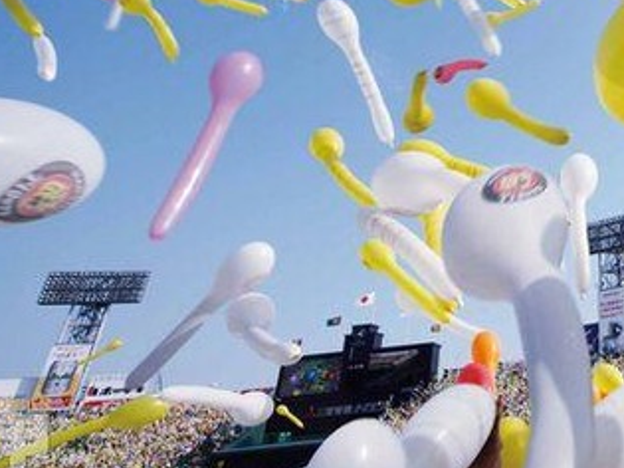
What distance is there between the pink balloon located at <212, 133> and the white balloon located at <353, 54>?

1.05 metres

Looking at this picture, how long is the pink balloon located at <212, 133>?

0.92 metres

Need the closer of the pink balloon located at <212, 133> and the white balloon located at <353, 54> to the camera.

the pink balloon

